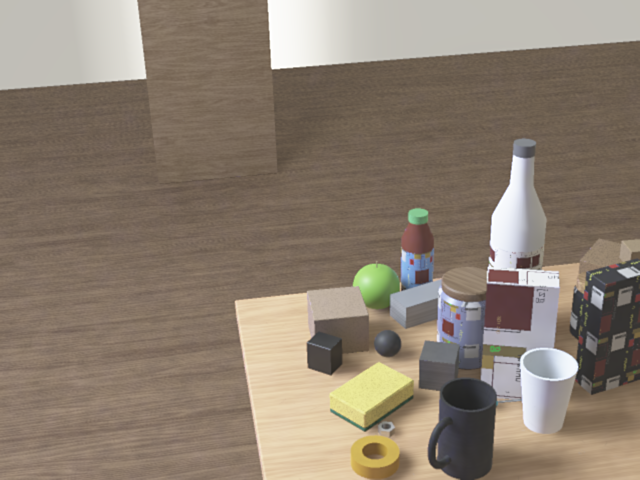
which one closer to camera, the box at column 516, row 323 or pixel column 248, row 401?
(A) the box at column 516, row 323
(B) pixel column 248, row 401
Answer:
(A)
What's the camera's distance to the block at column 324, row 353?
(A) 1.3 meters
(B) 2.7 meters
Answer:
(A)
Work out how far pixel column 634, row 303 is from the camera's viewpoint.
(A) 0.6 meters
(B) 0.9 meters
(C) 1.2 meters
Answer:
(C)
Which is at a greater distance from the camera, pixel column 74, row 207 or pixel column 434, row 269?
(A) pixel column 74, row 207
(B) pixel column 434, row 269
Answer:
(A)
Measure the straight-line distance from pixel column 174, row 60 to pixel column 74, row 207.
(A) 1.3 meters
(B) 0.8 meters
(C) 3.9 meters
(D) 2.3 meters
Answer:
(B)
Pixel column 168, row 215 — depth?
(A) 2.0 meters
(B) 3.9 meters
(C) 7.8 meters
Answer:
(B)
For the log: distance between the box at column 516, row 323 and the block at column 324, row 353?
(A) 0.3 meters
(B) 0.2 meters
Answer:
(A)
